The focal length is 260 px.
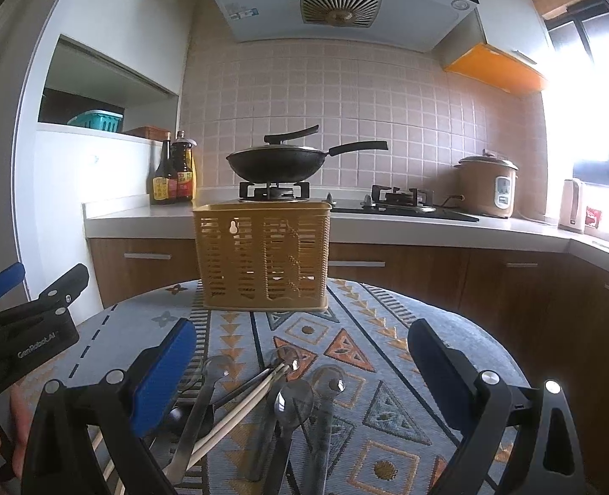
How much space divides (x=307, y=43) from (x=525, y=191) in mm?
1330

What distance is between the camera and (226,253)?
1.112 feet

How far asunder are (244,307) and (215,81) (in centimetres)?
108.4

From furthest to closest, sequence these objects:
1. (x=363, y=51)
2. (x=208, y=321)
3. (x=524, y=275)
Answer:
(x=363, y=51)
(x=524, y=275)
(x=208, y=321)

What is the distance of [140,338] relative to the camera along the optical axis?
0.273 metres

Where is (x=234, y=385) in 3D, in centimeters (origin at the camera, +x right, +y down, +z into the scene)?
(-6.8, 13.3, 22.1)

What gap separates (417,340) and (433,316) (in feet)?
0.940

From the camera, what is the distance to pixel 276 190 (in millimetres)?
775

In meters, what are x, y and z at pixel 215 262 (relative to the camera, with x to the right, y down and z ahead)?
(-0.122, 0.020, 0.344)

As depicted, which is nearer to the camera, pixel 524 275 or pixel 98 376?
pixel 98 376

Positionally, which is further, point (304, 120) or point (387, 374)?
point (304, 120)

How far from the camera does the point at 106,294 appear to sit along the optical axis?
23.09 inches

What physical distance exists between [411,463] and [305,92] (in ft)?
3.905

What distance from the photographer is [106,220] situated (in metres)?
0.521

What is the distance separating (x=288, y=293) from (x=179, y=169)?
0.816 meters

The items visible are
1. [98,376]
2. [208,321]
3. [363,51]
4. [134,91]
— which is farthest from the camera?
[363,51]

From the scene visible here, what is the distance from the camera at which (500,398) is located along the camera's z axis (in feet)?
0.162

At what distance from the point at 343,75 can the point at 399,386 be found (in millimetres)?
1161

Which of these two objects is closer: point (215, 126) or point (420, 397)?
point (420, 397)

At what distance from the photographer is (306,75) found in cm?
96.3

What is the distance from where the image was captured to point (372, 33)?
83.8 cm

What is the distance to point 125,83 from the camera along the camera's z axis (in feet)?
2.247

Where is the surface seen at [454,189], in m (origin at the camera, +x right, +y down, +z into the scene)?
(0.707, -0.276, 1.065)
